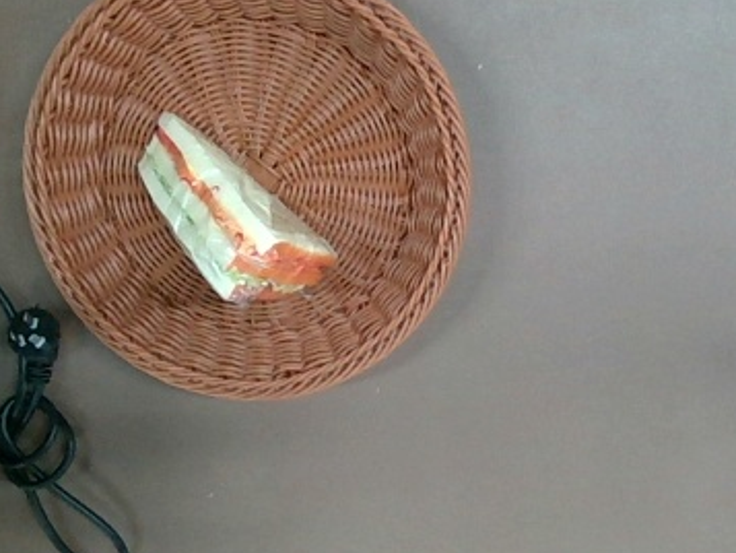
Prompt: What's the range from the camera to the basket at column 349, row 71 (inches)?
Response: 21.8 inches

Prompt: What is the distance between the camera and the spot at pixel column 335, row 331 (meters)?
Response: 0.574 meters

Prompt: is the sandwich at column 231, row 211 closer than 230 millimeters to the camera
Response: No

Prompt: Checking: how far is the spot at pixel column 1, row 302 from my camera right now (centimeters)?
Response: 60.0 centimeters

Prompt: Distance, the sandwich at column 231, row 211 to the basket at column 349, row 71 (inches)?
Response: 5.6 inches

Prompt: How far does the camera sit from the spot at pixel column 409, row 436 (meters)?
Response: 0.620 meters

